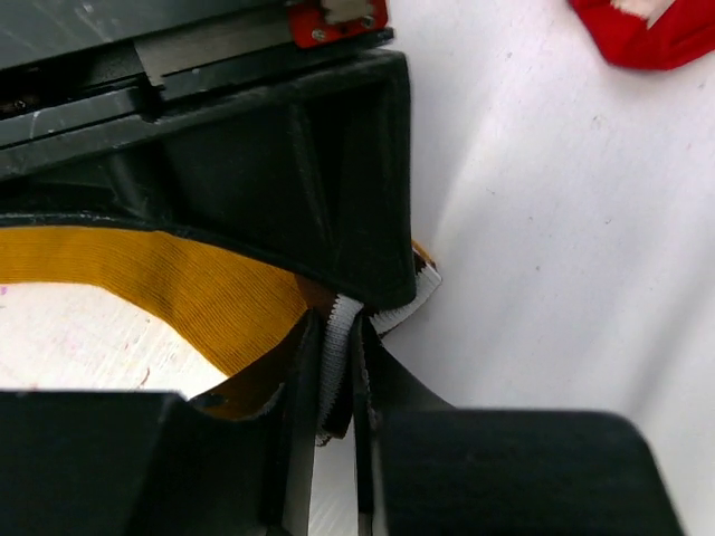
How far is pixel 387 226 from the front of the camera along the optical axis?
0.117 metres

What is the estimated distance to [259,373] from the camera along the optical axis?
91mm

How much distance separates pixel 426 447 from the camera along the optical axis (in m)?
0.032

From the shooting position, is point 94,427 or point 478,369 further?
point 478,369

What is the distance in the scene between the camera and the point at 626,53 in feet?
0.536

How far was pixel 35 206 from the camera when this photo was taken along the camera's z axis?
3.48 inches

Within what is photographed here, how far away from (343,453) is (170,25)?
0.138 m

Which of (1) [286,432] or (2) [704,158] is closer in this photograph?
(1) [286,432]

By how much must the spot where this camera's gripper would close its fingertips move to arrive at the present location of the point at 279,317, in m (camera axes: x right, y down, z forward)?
(-0.022, -0.001, 0.011)

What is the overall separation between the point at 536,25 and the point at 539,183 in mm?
65

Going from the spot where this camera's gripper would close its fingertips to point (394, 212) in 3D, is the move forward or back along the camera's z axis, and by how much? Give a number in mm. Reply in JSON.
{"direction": "back", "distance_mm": 34}

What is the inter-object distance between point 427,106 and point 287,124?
9.4cm

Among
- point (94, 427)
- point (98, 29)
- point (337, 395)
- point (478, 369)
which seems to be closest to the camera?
point (94, 427)

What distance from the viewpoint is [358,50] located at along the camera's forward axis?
86mm

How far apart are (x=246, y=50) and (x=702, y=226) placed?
16.9cm

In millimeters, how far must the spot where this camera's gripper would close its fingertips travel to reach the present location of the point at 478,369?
54

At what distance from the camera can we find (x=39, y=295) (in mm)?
169

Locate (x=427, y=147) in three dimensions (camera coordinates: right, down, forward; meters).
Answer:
(0.028, -0.047, 0.168)

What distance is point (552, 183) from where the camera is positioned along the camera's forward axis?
6.46 inches

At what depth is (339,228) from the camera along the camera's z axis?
0.113m

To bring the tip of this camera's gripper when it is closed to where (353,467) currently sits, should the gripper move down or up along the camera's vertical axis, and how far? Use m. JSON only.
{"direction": "down", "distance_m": 0.052}

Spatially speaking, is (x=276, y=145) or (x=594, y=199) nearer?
(x=276, y=145)

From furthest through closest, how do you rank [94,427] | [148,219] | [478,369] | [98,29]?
1. [478,369]
2. [148,219]
3. [98,29]
4. [94,427]

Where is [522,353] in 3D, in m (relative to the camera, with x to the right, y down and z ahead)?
(0.060, 0.030, 0.157)

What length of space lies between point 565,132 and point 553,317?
71 millimetres

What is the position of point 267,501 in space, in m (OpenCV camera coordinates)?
(-0.014, 0.036, 0.067)
